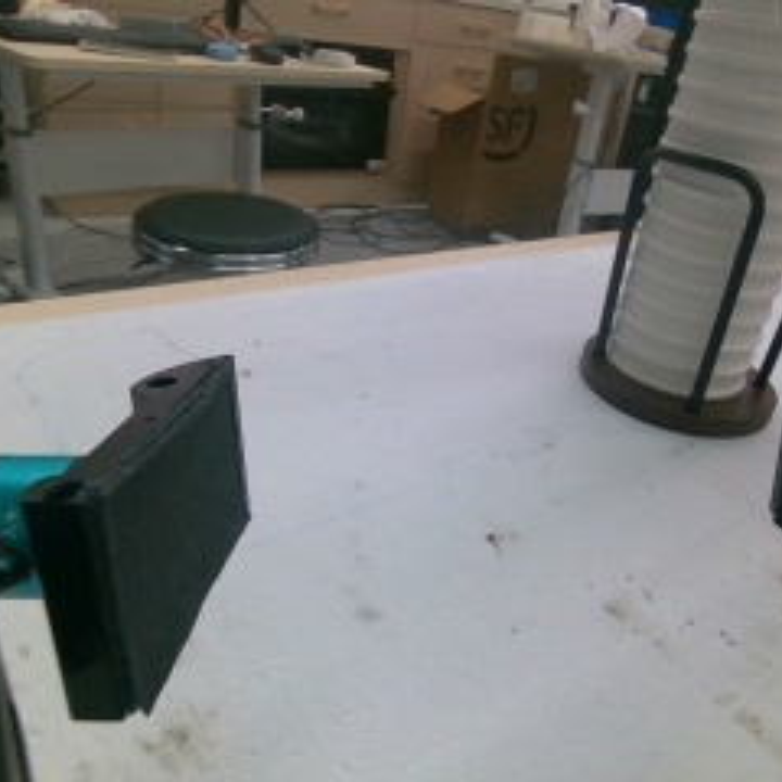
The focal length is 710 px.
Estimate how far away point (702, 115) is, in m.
0.317
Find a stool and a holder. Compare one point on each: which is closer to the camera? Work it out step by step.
Stool: pixel (223, 229), depth ≈ 117.4 cm
Holder: pixel (679, 412), depth ≈ 35.5 cm
Comparison: 35.5 < 117.4
Closer: holder
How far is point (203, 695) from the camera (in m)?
0.193
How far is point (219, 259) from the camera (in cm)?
112.6
